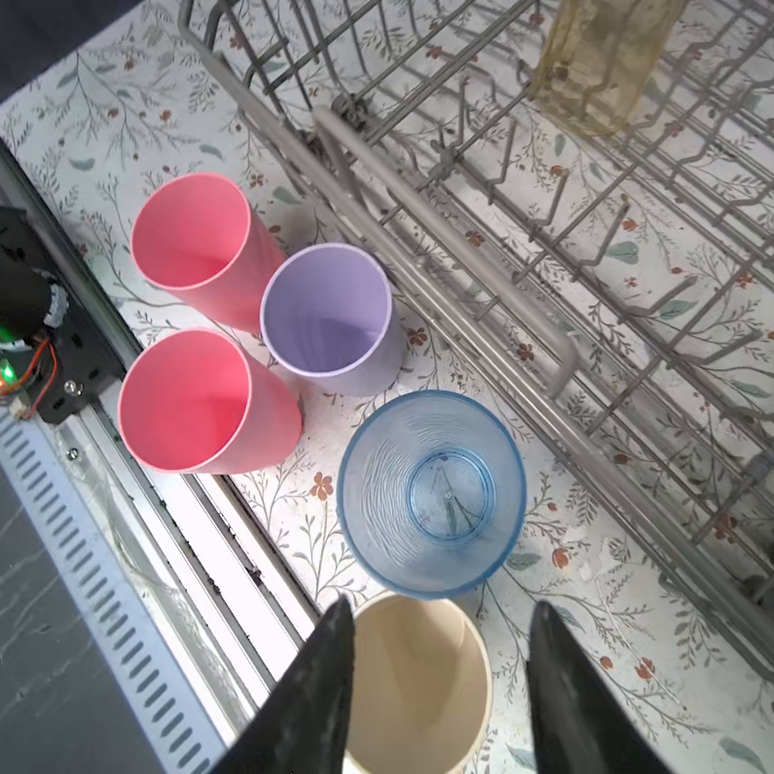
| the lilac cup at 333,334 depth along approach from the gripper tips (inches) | 9.9 |
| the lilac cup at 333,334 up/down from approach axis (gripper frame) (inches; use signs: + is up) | -1.3 |
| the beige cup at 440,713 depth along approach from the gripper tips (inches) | 3.2 |
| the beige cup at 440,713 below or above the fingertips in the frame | below |
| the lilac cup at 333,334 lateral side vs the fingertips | left |
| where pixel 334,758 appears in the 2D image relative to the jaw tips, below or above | below |
